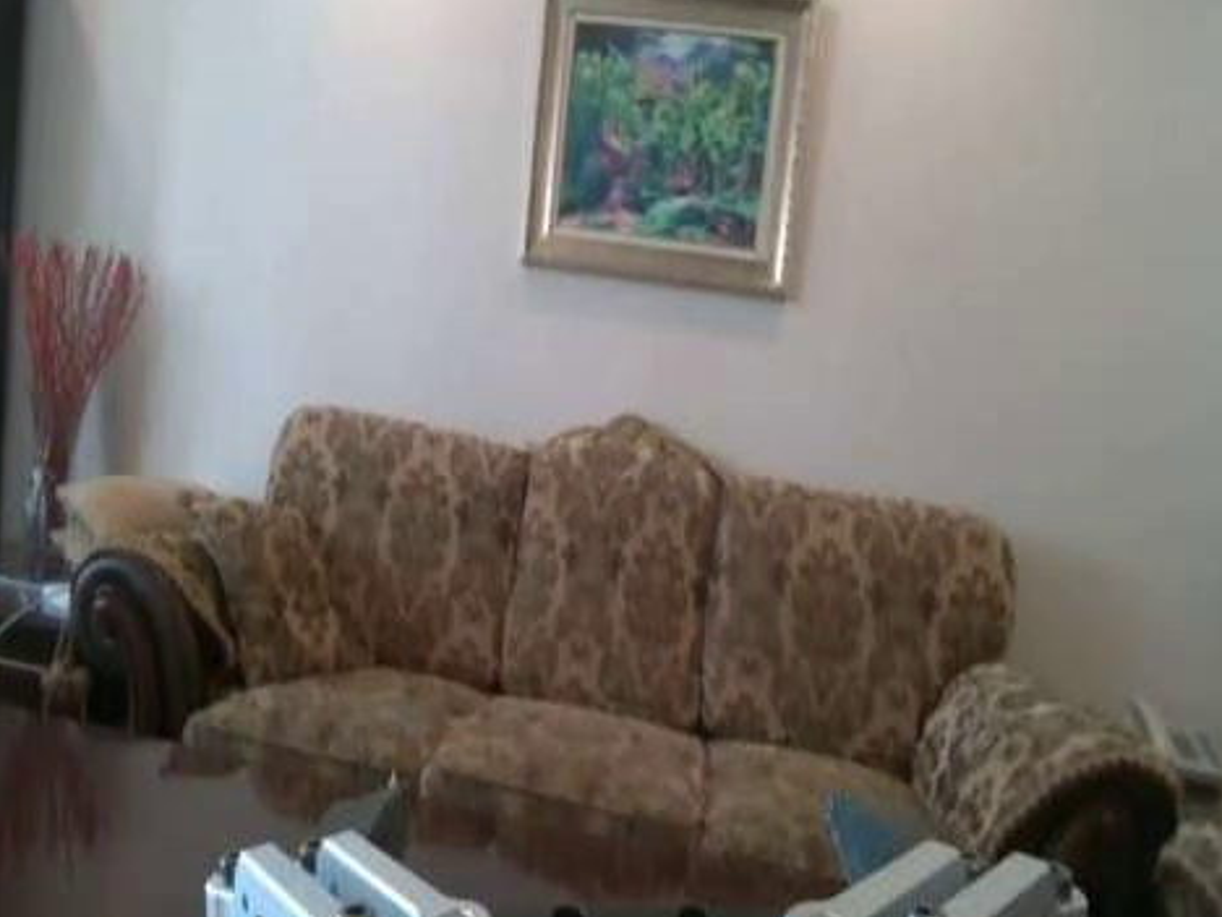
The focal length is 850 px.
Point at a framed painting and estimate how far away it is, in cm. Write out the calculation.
Position in the image: (672, 84)
Edges: (538, 124), (801, 148)
Size in the image = √((801 - 538)² + (148 - 124)²) = 264 px
Physical size ≈ 78.2 cm
Depth = focal length · physical size / size in the image = 850 · 78.2 / 264 = 251.8 cm
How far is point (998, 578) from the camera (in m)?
2.118
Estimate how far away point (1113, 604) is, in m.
2.356
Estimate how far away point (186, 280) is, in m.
2.812
